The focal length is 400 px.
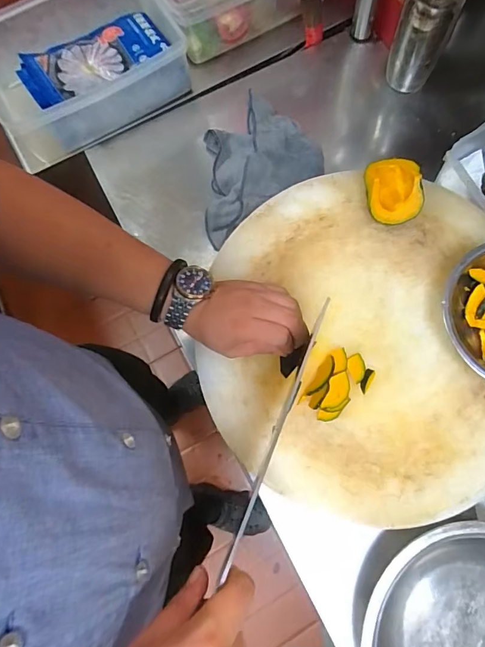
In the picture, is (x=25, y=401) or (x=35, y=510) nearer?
(x=35, y=510)

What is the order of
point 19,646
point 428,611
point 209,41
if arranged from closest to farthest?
1. point 19,646
2. point 428,611
3. point 209,41

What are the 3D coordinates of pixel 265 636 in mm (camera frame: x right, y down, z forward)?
(70, 854, 1134)

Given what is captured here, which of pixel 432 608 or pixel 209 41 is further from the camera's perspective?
pixel 209 41

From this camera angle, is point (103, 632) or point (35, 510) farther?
point (103, 632)

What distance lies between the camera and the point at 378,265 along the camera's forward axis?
0.471 m

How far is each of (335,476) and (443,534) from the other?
14.8 cm

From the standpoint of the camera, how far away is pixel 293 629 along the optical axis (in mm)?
1127

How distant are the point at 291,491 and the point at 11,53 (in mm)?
726

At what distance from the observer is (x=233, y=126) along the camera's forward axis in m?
0.656

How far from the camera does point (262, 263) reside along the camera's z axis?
1.585 feet

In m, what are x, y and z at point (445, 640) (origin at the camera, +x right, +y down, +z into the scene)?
(0.242, 0.373, 0.466)

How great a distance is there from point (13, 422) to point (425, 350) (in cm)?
40.0

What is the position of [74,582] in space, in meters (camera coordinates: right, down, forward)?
(-0.089, 0.139, 0.233)

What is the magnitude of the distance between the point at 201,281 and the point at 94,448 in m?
0.200

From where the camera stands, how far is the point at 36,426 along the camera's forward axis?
9.55 inches

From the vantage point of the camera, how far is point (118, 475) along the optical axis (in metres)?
0.291

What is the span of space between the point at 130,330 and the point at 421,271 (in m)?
1.015

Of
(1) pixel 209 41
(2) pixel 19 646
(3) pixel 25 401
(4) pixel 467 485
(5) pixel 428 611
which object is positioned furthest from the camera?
(1) pixel 209 41

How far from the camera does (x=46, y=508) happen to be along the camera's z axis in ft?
0.751

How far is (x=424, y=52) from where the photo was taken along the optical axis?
521mm

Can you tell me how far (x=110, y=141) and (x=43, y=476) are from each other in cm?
55.6

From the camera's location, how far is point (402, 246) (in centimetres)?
46.9
